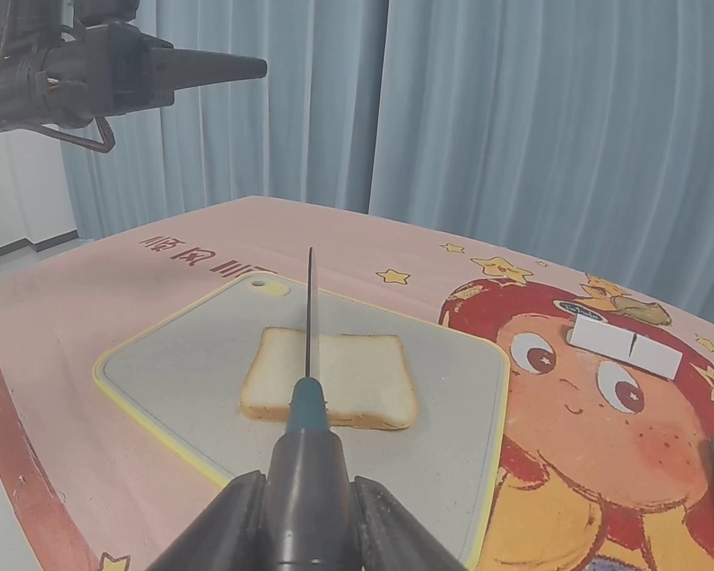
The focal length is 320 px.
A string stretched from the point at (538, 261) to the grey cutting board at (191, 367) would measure 49.6 cm.
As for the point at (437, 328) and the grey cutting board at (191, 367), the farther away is the point at (437, 328).
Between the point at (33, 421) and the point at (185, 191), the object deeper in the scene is the point at (185, 191).
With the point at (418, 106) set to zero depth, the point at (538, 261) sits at -44.4 cm.
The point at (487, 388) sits 20.7 cm from the camera.
